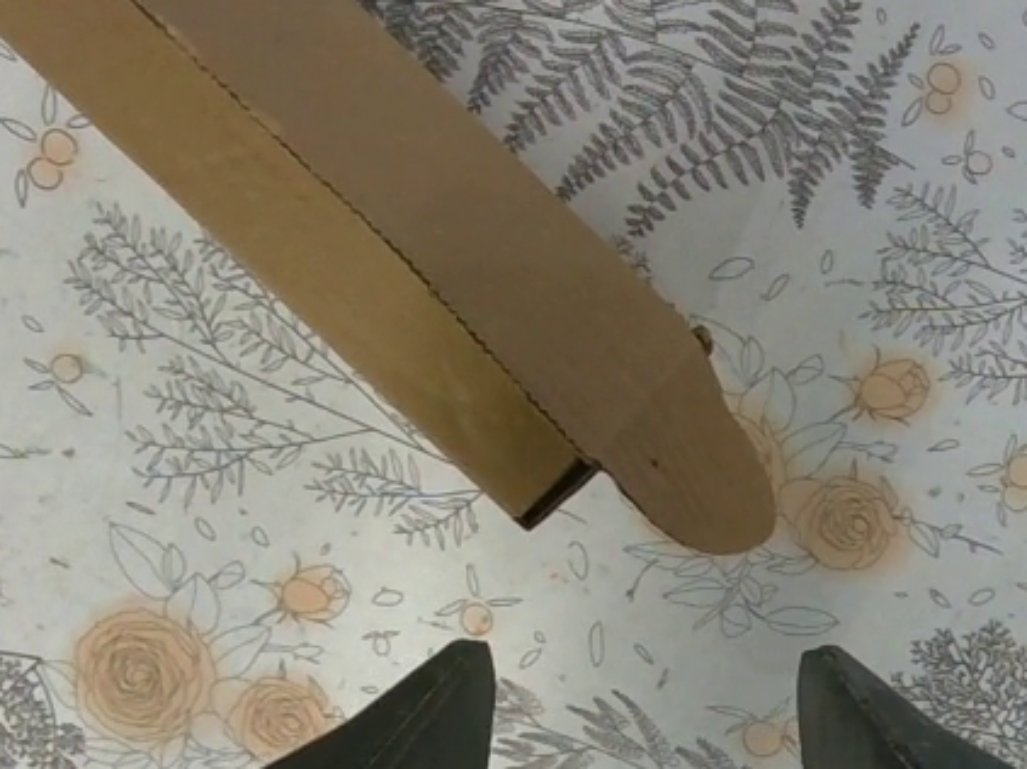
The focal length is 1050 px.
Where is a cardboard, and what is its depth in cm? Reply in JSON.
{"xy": [197, 37], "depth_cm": 15.4}
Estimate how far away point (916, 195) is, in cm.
28.6
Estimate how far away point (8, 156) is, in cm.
28.0
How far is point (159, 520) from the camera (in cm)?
29.4
